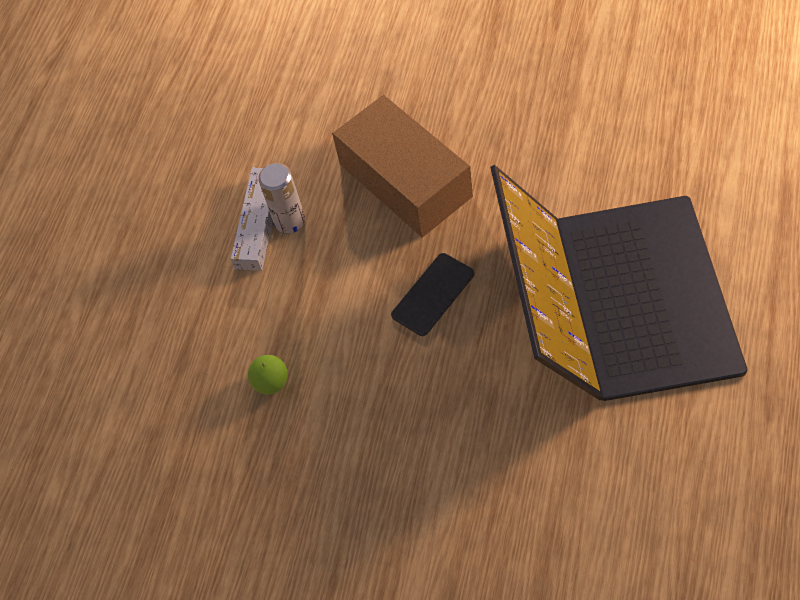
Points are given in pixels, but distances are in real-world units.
**Question:** Length of the straight line joining the point at (265, 194) and the point at (371, 143)?
**Answer:** 0.6 feet

**Question:** how far between the can at (281, 198) and the phone at (432, 294)
**Answer:** 0.9 feet

**Question:** Where along the depth axis is the can at (281, 198), counting from the camera?
**Answer:** 6.0 feet

**Question:** How far away from the viewer does the point at (371, 143) sit?
**Answer:** 6.2 feet

**Question:** So how far away from us is the box at (252, 228) in this picture?
**Answer:** 6.3 feet

**Question:** Quick check: how far is the laptop at (619, 295) from the box at (252, 228)?
**Answer:** 2.0 feet

**Question:** Say the depth of the phone at (432, 294).
**Answer:** 6.0 feet

**Question:** Guess how far the laptop at (619, 295) is from the lens.
**Answer:** 5.9 feet

